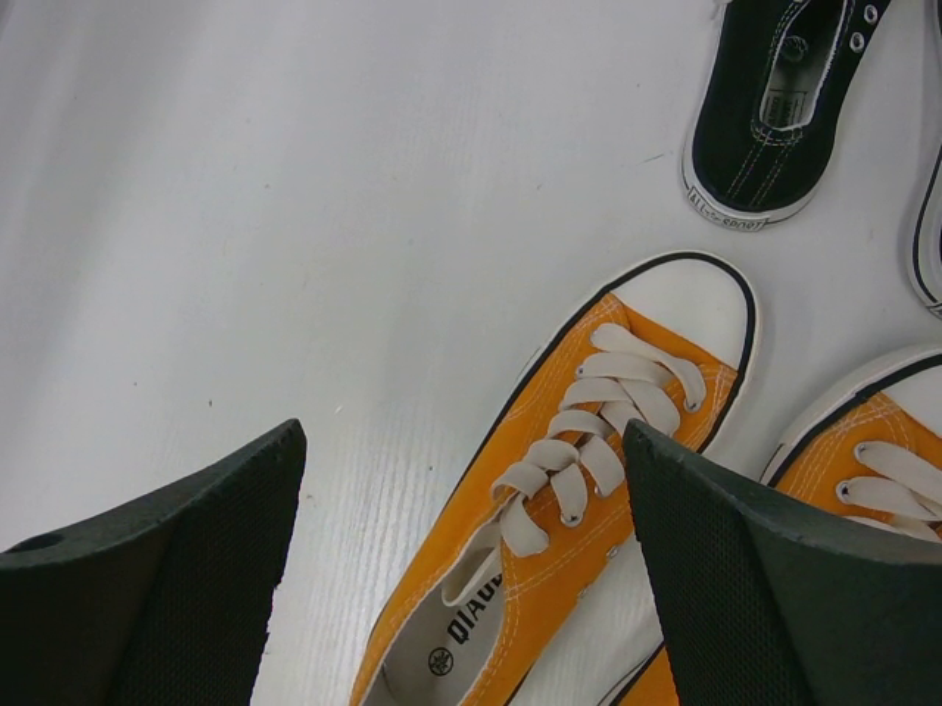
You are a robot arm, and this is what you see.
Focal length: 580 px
What lateral offset separates the black canvas sneaker at pixel (x=760, y=143) from the gripper's fingertips?
A) 12 cm to the left
B) 12 cm to the right
=> B
Distance between end-effector fingertips and the orange shoe at pixel (x=658, y=349)?
A) 22 cm
B) 12 cm
=> B
Compute the distance along the gripper's forward axis from the finger tips to the black canvas sneaker at pixel (x=760, y=143).
A) 13 cm
B) 2 cm
C) 3 cm
D) 6 cm
=> A
